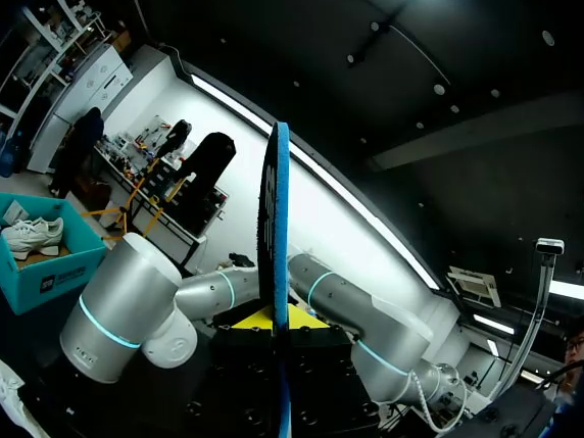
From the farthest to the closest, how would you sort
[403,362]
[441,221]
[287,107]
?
[441,221]
[287,107]
[403,362]

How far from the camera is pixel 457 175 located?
7.032ft

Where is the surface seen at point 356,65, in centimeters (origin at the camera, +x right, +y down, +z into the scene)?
(74.4, -171.5, 189.6)

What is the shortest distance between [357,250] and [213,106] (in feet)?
11.265

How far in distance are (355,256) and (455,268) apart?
5.985ft

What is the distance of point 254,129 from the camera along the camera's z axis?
3.188 metres

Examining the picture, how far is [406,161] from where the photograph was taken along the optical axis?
91.50 inches

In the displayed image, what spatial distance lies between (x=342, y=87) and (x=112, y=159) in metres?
3.331

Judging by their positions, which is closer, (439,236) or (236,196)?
(236,196)

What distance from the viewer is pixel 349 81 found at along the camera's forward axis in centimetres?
218.1

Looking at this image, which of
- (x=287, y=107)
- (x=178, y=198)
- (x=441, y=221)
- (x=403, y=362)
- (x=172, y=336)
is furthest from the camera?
(x=441, y=221)

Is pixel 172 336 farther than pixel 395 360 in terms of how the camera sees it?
No

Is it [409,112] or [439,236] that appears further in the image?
[439,236]

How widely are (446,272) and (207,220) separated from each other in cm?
387.7

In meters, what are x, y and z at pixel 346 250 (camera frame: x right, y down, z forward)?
(0.922, 0.530, 3.535)

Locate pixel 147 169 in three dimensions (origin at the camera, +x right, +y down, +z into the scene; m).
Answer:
(-1.849, -0.643, 2.276)

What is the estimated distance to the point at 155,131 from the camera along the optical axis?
108.37 inches

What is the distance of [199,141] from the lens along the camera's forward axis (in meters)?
2.955

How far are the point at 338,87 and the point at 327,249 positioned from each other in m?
2.449

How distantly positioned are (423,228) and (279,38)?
384.6 cm

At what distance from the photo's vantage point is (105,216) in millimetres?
2180

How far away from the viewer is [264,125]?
2.856 m

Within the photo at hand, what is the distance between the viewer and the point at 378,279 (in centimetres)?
369.8
